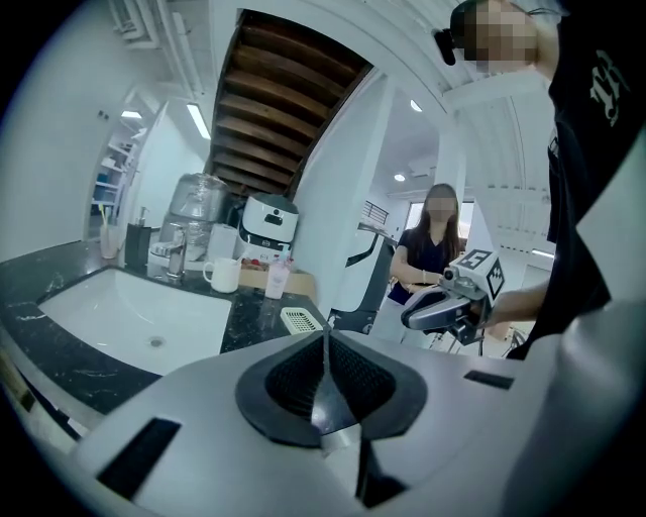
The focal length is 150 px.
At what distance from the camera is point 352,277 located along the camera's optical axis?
131.0 cm

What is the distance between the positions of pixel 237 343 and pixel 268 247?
1208 mm

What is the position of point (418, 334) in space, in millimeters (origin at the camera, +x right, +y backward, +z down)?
(512, -701, 431)

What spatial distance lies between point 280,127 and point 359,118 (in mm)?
982

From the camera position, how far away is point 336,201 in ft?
3.561

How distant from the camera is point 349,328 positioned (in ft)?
4.464

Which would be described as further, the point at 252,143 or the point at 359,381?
the point at 252,143

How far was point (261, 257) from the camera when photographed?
1.347m

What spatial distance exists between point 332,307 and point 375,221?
5388mm

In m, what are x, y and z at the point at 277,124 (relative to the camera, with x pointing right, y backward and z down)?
(-0.547, -1.390, -1.516)

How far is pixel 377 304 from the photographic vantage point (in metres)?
1.448

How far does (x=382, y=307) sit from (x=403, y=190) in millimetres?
6784

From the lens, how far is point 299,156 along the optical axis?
178.0 centimetres

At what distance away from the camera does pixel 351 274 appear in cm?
130.3

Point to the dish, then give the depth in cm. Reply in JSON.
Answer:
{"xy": [300, 321], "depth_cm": 41.6}

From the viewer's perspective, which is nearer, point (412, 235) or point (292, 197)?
point (412, 235)

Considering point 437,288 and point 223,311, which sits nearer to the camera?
point 437,288

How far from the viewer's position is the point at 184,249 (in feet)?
1.295
